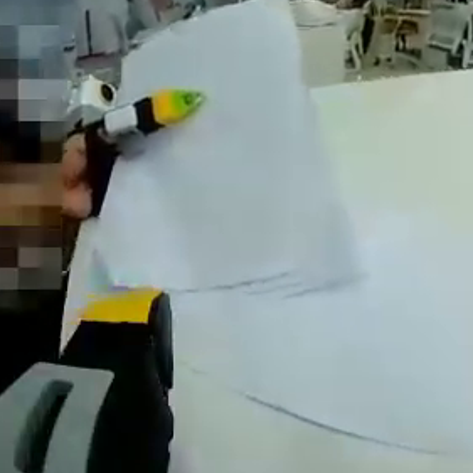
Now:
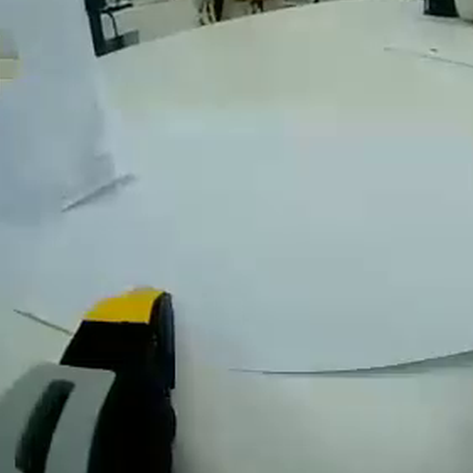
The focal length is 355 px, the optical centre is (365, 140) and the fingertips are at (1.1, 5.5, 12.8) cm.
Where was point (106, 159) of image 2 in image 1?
[342, 255]
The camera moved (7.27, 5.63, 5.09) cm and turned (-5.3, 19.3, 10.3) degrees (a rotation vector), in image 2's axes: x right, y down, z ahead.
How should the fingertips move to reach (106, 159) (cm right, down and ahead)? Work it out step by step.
In image 1: (342, 255)
Lens distortion: too large to triangulate
Depth ≈ 17.8 cm
Right of the camera ≈ -16.1 cm
Down from the camera ≈ 1.1 cm
From the fingertips = (right, down, depth) - fingertips = (-16.1, 1.1, 17.8) - (1.1, 5.5, 12.8) = (-17.2, -4.4, 5.0) cm
Between the fingers? no
